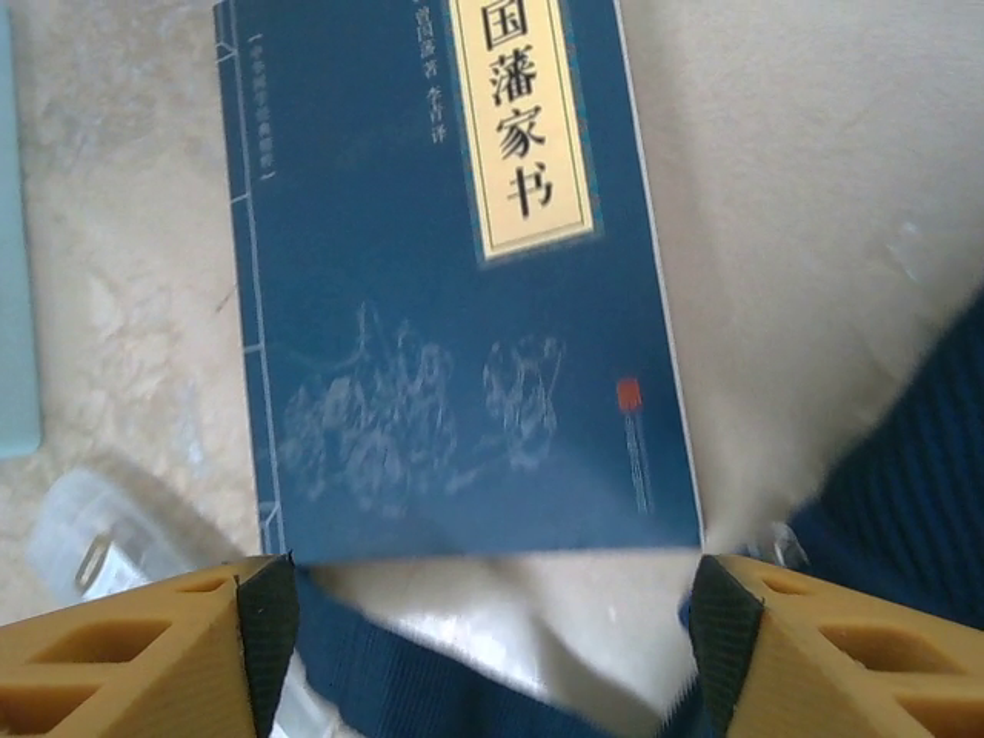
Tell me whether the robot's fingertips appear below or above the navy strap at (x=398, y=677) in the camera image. above
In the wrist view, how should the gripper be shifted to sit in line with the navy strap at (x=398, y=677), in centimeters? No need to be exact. left: 2, down: 5
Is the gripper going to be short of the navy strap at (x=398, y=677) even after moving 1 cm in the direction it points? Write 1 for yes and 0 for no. 1
